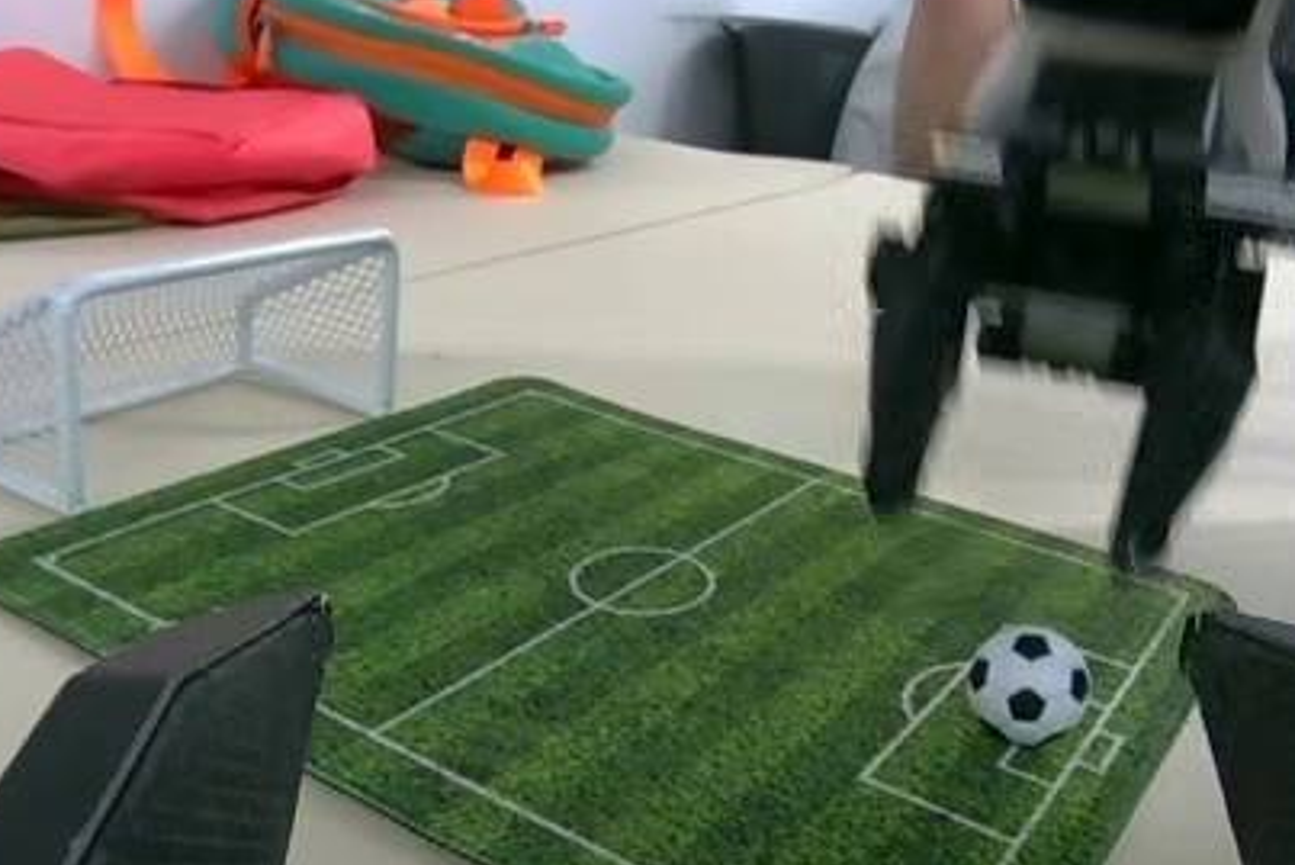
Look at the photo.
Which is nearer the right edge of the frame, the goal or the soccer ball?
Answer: the soccer ball
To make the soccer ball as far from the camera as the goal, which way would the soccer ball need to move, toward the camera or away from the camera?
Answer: away from the camera
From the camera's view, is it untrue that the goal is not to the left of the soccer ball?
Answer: yes
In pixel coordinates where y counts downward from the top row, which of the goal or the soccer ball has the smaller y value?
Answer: the goal
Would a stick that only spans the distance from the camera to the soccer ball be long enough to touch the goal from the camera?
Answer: no
